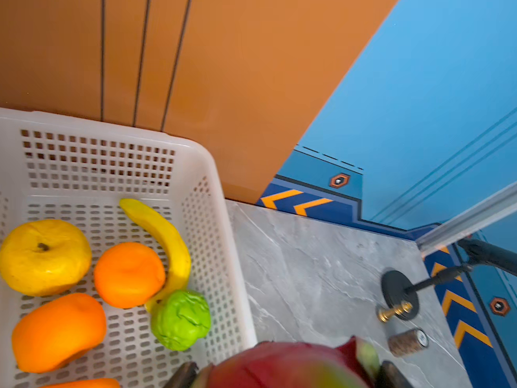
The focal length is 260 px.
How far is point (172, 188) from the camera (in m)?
0.428
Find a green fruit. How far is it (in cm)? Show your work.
Position in the image: (181, 317)
Edge pixels: (166, 298), (195, 340)
Apparent size = √((195 − 166)² + (340 − 298)²) = 51 px
True size ≈ 5.9 cm
Distance from the camera = focal length × true size ÷ apparent size = 260 × 5.9 ÷ 51 = 30.1 cm
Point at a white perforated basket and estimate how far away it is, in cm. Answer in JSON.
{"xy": [16, 166], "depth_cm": 31.3}
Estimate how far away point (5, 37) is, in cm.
27.1
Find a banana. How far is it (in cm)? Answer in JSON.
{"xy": [139, 212], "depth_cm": 37.8}
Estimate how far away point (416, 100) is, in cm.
41.7
